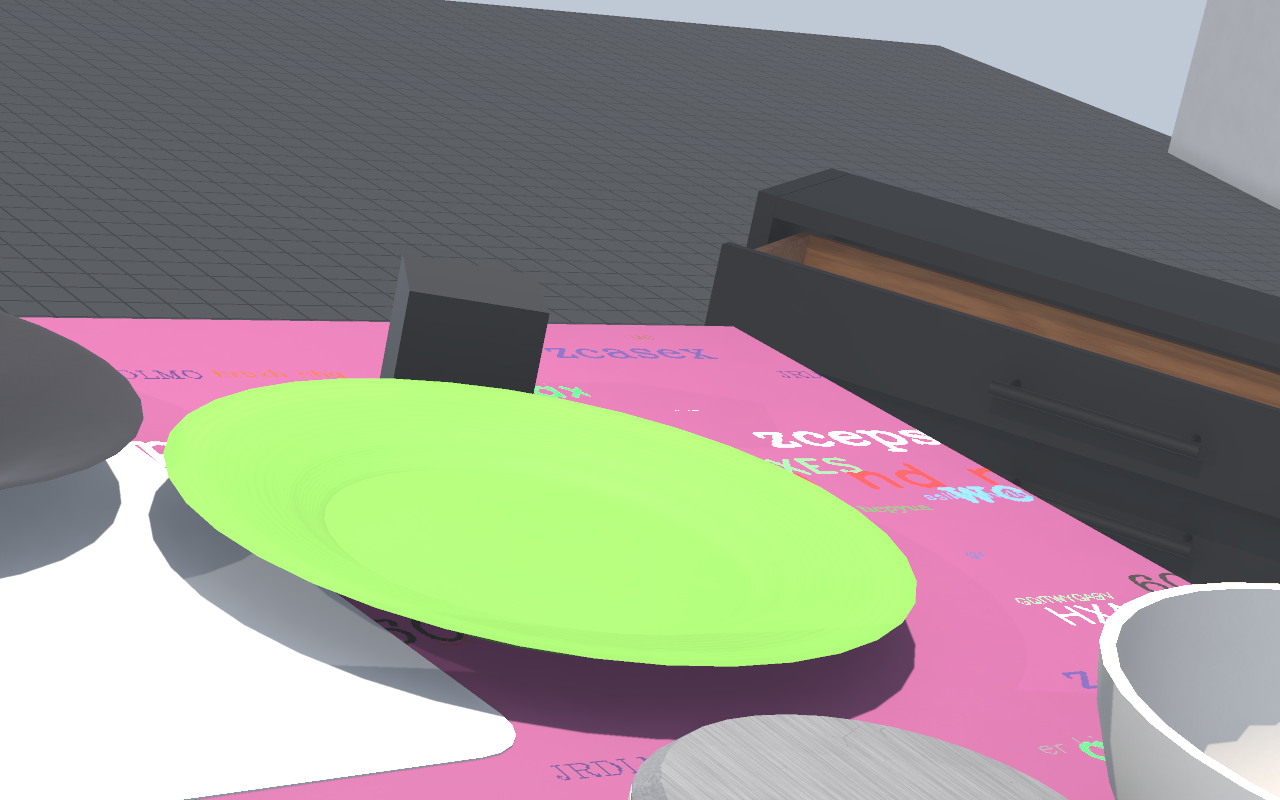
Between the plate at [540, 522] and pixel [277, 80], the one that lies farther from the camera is pixel [277, 80].
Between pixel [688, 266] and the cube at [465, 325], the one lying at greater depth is pixel [688, 266].
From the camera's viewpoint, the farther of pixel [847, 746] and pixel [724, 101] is pixel [724, 101].
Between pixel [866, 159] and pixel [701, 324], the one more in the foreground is pixel [701, 324].
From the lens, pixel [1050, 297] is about 7 feet away.
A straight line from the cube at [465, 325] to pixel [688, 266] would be 11 feet long.
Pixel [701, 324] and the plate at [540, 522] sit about 10 feet from each other.
